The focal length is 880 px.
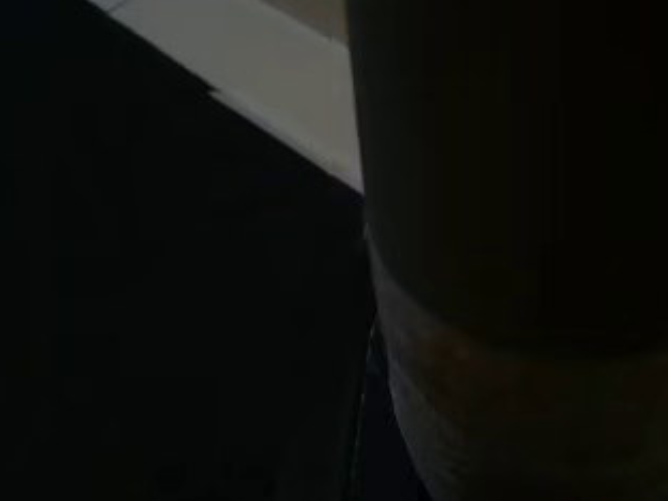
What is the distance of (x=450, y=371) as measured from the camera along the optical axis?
56 mm

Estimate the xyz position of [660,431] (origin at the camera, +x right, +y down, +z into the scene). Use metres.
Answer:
(0.021, 0.012, 0.055)

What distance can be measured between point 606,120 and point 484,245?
0.01 m

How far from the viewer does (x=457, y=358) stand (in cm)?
5.5

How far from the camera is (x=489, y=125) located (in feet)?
0.15

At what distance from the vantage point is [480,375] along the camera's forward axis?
5.5 centimetres

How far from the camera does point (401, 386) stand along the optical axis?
0.205 feet

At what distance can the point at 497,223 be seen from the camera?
5.1 centimetres

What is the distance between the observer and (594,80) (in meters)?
0.04

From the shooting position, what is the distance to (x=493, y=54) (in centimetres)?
4.5

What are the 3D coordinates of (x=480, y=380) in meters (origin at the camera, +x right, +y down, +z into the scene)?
(0.009, 0.008, 0.055)

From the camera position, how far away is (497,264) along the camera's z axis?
0.05m

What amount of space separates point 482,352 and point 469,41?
2.0 centimetres

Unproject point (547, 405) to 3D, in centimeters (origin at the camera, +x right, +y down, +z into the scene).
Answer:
(1.4, 1.0, 5.4)
